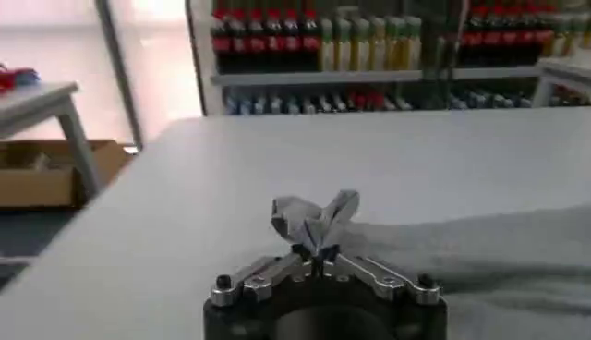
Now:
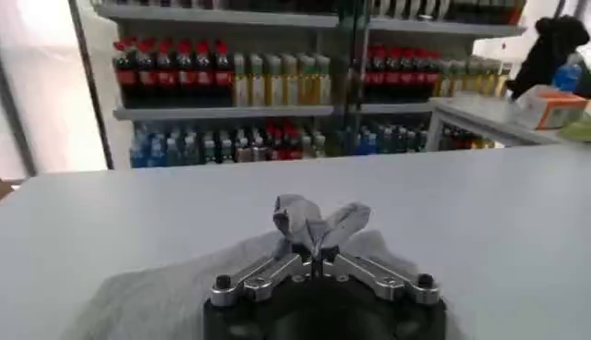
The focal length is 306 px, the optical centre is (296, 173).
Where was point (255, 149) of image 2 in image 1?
[337, 112]
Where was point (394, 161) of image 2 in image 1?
[511, 115]
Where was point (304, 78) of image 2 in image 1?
[391, 41]
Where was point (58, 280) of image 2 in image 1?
[221, 191]
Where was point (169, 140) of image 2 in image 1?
[257, 105]
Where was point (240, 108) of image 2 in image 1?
[326, 73]
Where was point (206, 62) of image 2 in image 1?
[295, 27]
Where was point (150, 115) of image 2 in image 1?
[243, 80]
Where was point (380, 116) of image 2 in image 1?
[474, 84]
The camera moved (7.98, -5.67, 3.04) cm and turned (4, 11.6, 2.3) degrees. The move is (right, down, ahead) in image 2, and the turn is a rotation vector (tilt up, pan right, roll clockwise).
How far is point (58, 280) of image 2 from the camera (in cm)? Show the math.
Match in image 1: (221, 191)
Lens distortion: small
Without the rotation = (221, 191) rotated by (-4, -11.6, -2.3) degrees = (151, 219)
Shift in x = 151 − 58 = 93 px
Pixels from centre = 151 − 296 = -145 px
Depth = (focal length × move right − pixels from centre × move ahead) ÷ shift = (306 × 7.98 − (-145) × 3.04) ÷ 93 = (2441.88 − (-440.8)) ÷ 93 = 2882.68 ÷ 93 = 31.0 cm
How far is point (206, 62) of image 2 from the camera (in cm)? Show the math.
Match in image 1: (295, 27)
Lens distortion: small
Without the rotation = (295, 27) rotated by (-4, -11.6, -2.3) degrees = (228, 51)
Shift in x = 228 − 206 = 22 px
Pixels from centre = 228 − 296 = -68 px
Depth = (focal length × move right − pixels from centre × move ahead) ÷ shift = (306 × 7.98 − (-68) × 3.04) ÷ 22 = (2441.88 − (-206.72)) ÷ 22 = 2648.6 ÷ 22 = 120.4 cm
